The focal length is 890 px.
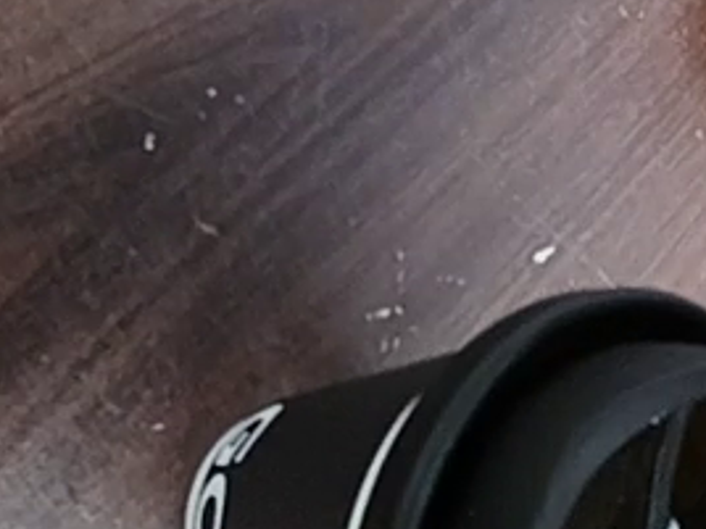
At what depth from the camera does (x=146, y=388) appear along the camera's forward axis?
0.199m

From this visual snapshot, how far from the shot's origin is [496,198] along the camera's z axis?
260 mm

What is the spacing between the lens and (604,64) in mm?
296

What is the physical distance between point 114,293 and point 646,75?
20.9 centimetres

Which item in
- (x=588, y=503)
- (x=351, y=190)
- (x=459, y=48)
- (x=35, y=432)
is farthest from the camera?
(x=459, y=48)

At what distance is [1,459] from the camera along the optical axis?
0.587 feet

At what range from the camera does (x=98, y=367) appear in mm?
193

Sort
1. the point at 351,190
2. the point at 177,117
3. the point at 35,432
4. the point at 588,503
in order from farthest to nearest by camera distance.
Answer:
the point at 351,190 > the point at 177,117 > the point at 35,432 > the point at 588,503

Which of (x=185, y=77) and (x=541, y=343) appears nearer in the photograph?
(x=541, y=343)

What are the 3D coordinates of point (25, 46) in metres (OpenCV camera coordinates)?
(-0.077, -0.052, 0.195)

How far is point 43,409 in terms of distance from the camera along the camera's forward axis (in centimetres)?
18.6

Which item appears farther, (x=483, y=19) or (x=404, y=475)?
(x=483, y=19)

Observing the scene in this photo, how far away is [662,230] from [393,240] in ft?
0.375

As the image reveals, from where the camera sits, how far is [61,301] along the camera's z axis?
192mm

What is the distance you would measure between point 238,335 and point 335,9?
9.6 centimetres

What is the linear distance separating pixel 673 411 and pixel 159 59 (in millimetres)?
156

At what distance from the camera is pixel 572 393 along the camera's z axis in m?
0.106

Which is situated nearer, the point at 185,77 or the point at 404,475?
the point at 404,475

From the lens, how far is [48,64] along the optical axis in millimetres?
197

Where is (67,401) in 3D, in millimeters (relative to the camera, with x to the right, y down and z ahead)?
(-64, 30, 189)

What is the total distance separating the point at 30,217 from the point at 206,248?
0.143 feet

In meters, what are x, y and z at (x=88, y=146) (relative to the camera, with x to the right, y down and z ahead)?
(-0.062, -0.028, 0.200)

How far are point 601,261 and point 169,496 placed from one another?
6.20 inches
